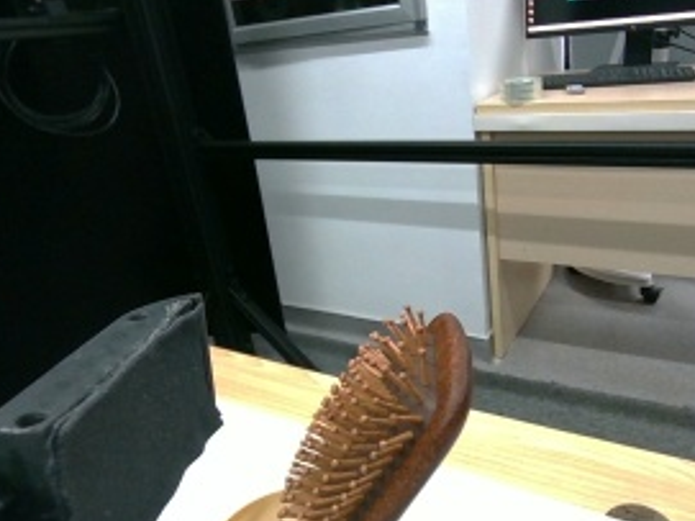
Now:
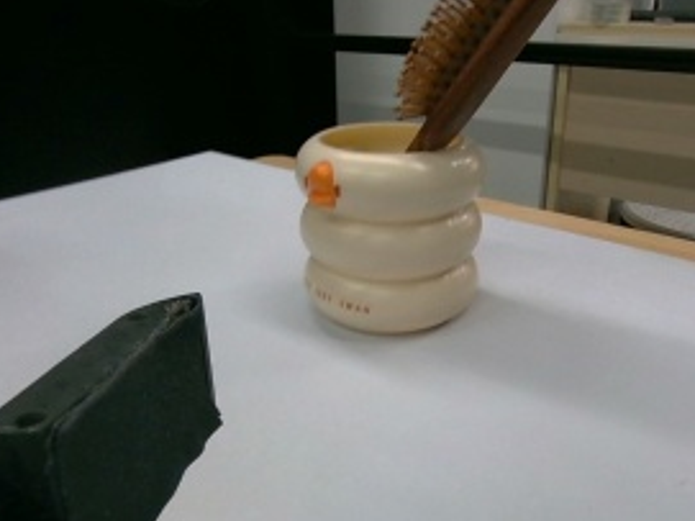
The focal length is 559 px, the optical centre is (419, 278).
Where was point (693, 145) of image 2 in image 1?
[623, 209]
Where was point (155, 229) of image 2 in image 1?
out of view
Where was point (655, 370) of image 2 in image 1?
out of view
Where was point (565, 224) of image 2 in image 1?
[505, 438]
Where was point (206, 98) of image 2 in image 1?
[125, 220]
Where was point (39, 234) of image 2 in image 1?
out of view
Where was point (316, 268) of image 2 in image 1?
out of view
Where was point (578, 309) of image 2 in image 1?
out of view
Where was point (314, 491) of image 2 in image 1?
out of view
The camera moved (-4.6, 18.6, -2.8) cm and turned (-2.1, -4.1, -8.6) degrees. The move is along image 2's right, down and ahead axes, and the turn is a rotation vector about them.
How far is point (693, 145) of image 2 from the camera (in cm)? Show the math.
Same point in image 1: (623, 209)
Lens distortion: small
With the camera's turn undone = (623, 209) rotated by (2.1, 4.1, 8.6) degrees = (680, 221)
Disparity in y = 221 − 145 = 76 px
Pixels from centre = 221 − 278 = -57 px
Depth = (focal length × move down − pixels from centre × move ahead) ÷ disparity = (559 × 18.6 − (-57) × (-2.8)) ÷ 76 = (10397.4 − 159.6) ÷ 76 = 10237.8 ÷ 76 = 134.7 cm
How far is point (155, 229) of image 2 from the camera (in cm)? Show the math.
Same point in image 1: out of view, so can't triangulate
Depth by eye ≈ 45.4 cm
